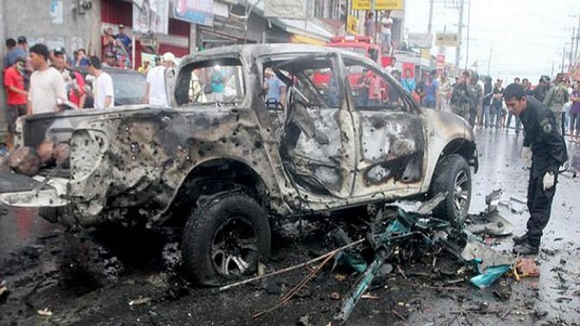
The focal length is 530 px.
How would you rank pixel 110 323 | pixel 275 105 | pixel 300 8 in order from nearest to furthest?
pixel 110 323
pixel 275 105
pixel 300 8

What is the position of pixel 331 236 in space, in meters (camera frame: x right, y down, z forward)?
(0.44, 0.78, 5.64)

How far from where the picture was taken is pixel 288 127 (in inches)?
197

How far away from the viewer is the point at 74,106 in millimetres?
7293

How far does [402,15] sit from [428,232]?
163 feet

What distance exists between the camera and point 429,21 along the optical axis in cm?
5412

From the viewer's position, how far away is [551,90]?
50.8ft

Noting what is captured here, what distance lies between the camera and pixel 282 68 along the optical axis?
17.5ft

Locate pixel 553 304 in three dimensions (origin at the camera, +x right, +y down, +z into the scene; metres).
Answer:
(2.08, 1.11, 4.20)

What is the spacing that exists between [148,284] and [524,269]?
10.8 ft

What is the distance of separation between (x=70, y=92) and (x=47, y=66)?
1929 millimetres

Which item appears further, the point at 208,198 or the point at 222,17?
the point at 222,17

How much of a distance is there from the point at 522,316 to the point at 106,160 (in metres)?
3.21

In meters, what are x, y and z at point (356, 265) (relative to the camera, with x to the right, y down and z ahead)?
(0.58, 0.88, 4.60)

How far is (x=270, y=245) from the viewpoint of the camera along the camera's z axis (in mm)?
4855

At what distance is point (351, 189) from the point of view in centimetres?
509

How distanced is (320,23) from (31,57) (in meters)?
19.7

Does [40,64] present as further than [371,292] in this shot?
Yes

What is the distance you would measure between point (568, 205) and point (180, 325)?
257 inches

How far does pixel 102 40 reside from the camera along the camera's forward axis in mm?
13016

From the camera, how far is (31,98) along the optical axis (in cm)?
735

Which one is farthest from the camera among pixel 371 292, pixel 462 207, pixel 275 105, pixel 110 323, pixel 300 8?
pixel 300 8
